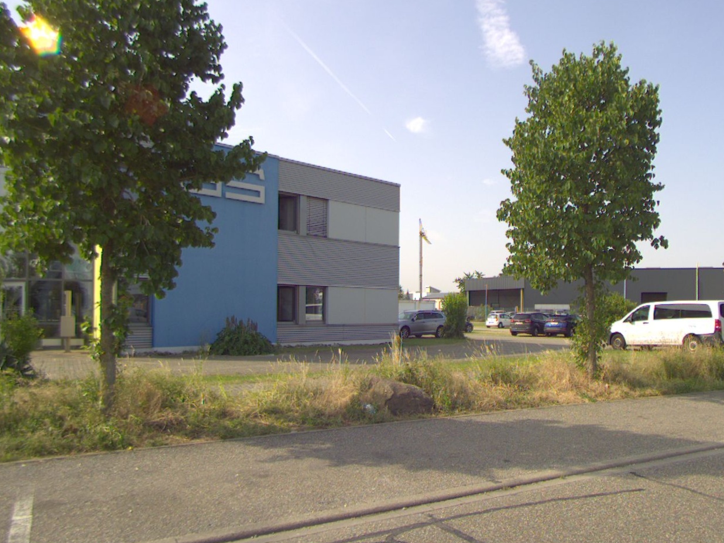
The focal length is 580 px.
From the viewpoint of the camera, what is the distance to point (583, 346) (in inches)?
413

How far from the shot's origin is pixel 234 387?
939 centimetres

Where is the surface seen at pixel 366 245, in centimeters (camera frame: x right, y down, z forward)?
(20, -105, 2475)

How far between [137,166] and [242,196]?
45.2 feet

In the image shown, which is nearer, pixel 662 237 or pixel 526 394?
pixel 526 394

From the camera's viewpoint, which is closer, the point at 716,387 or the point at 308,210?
the point at 716,387

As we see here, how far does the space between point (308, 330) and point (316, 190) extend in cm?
528

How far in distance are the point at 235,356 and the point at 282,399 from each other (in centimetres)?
889

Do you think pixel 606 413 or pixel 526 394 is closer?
pixel 606 413

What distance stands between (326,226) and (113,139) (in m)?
16.9

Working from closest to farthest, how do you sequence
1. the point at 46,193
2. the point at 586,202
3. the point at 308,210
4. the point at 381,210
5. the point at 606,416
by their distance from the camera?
the point at 46,193 < the point at 606,416 < the point at 586,202 < the point at 308,210 < the point at 381,210

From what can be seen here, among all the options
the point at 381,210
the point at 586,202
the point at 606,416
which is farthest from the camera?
the point at 381,210

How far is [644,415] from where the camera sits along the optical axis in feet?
25.7

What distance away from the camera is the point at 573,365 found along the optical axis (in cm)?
1078

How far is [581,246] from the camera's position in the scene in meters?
9.65

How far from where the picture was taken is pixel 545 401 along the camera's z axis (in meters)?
8.62

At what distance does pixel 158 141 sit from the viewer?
6779mm

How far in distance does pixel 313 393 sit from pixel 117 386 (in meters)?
2.68

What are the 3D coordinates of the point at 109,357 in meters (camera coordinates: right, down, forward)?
(-2.93, 0.97, 6.82)

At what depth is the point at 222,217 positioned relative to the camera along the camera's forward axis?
2008 cm

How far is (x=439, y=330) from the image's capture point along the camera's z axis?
3007 centimetres

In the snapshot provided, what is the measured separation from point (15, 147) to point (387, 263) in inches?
787

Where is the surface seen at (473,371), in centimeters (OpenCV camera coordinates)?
(200, 172, 1012)
